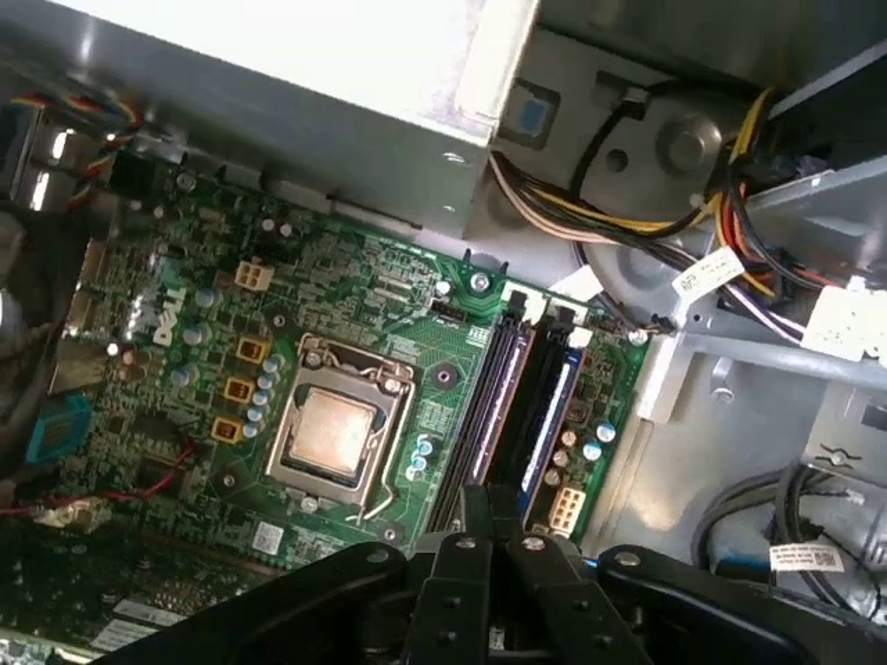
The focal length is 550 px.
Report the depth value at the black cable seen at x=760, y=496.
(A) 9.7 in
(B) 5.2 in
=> A
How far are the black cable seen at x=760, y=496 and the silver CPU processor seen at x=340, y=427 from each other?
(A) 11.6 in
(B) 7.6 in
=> B
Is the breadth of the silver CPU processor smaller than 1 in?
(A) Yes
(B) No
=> B
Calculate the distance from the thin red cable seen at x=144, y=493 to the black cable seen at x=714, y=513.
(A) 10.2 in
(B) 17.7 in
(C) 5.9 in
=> A
